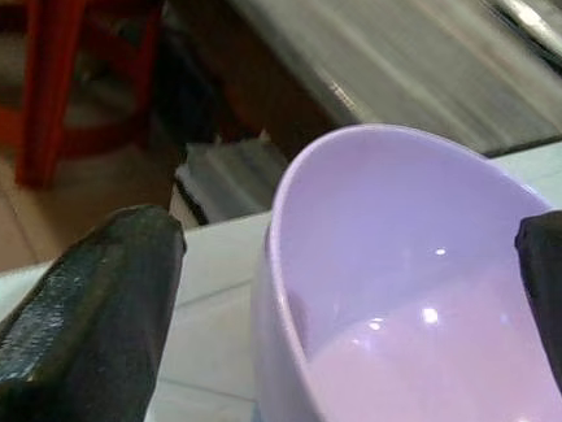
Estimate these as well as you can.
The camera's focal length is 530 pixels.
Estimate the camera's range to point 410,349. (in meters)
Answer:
About 0.183m.
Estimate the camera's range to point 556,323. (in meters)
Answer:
About 0.083m.
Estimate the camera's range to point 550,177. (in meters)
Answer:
About 0.353m.
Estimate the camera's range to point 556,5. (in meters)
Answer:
About 0.582m.
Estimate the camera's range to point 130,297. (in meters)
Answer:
About 0.075m.
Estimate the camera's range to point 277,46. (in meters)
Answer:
About 0.380m.
